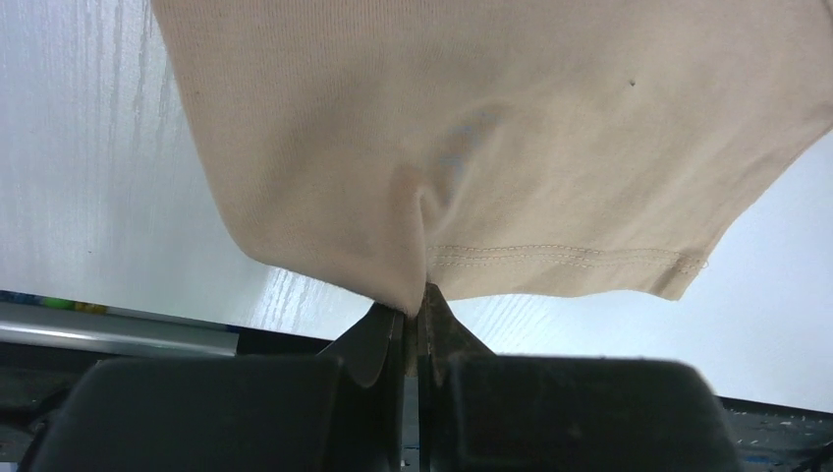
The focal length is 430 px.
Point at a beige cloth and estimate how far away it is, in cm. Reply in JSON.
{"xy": [504, 147], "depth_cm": 12.8}
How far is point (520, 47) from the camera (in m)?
0.110
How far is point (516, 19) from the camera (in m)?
0.106
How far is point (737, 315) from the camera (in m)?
0.208
